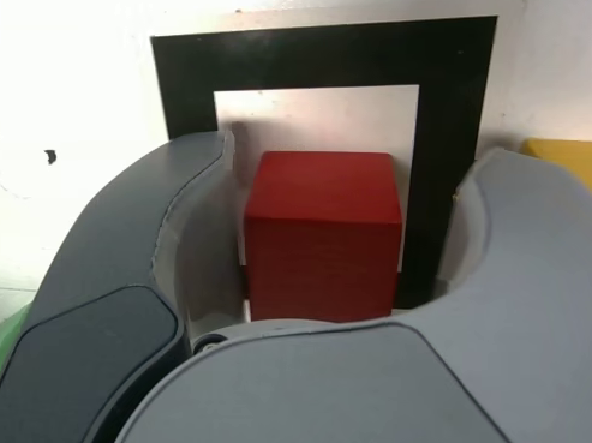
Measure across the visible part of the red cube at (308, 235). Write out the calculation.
Physical size ≈ 3.9 cm
Edge pixels: (245, 235), (400, 237)
Size in the image = √((400 - 245)² + (237 - 235)²) = 155 px
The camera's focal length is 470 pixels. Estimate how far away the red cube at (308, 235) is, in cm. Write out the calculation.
Depth = focal length × physical size / size in the image = 470 × 3.9 / 155 = 11.8 cm
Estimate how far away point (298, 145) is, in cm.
15.3
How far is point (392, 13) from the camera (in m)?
0.13
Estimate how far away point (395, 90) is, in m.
0.14
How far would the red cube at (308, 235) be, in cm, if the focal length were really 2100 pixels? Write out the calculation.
Depth = focal length × physical size / size in the image = 2100 × 3.9 / 155 = 52.8 cm
